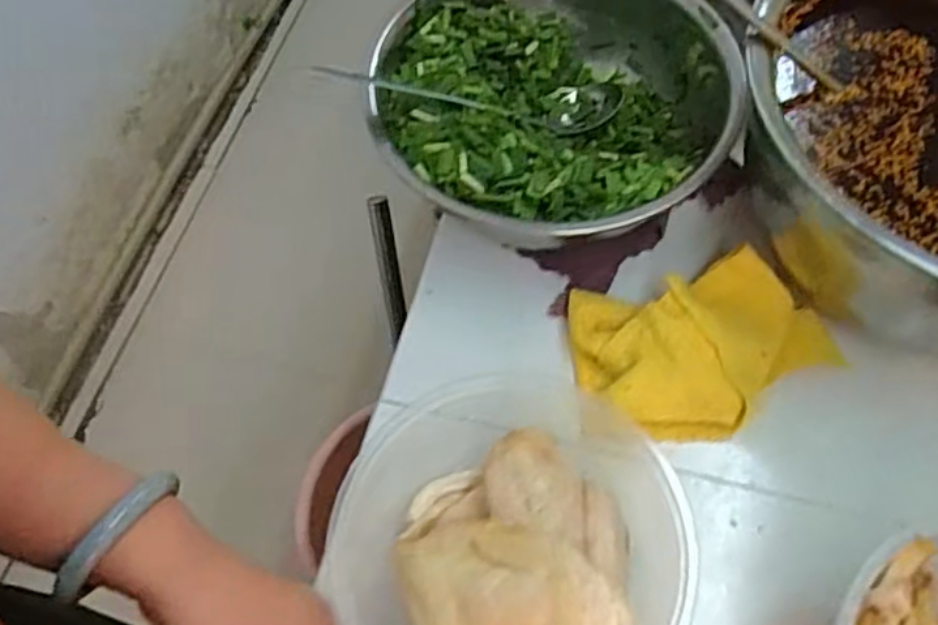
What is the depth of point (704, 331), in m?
0.483
